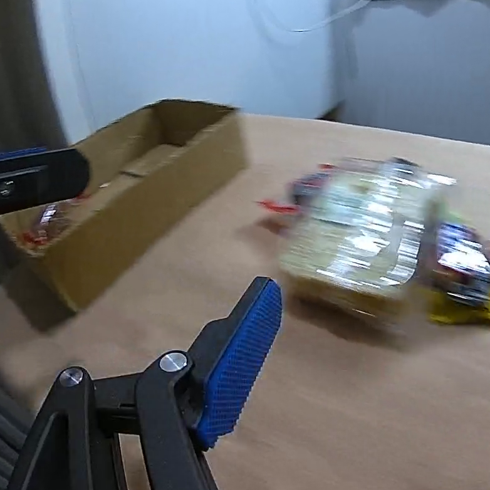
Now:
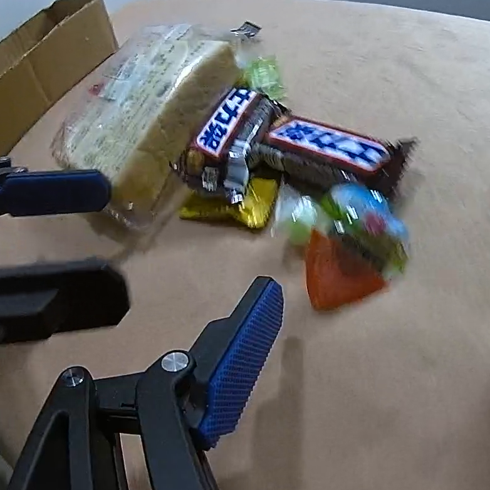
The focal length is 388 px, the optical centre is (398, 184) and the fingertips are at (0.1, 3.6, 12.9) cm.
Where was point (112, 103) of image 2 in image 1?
[351, 228]
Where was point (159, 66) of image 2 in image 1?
[386, 199]
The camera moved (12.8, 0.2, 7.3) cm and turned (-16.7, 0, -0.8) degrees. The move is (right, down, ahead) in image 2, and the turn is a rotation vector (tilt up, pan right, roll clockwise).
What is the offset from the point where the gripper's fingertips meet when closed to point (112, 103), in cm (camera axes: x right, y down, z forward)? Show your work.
Same point in image 1: (351, 228)
Lens distortion: too large to triangulate
Depth ≈ 16.6 cm
Right of the camera ≈ -15.7 cm
Down from the camera ≈ -4.4 cm
From the fingertips = (right, down, depth) − fingertips = (-15.7, -4.4, 16.6) − (0.1, 3.6, 12.9) = (-15.8, -8.0, 3.7) cm
Between the fingers? no
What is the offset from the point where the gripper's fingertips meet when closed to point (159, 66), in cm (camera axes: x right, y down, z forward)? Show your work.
Same point in image 1: (386, 199)
Lens distortion: too large to triangulate
Depth ≈ 17.4 cm
Right of the camera ≈ -13.0 cm
Down from the camera ≈ -6.4 cm
From the fingertips = (right, down, depth) − fingertips = (-13.0, -6.4, 17.4) − (0.1, 3.6, 12.9) = (-13.1, -10.0, 4.5) cm
Between the fingers? no
